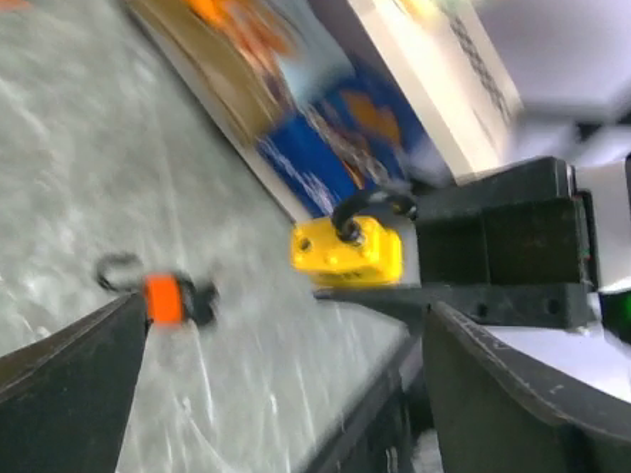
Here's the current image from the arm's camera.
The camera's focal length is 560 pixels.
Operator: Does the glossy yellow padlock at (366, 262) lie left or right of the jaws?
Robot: right
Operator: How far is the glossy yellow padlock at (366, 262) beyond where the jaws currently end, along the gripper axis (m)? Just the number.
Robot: 0.074
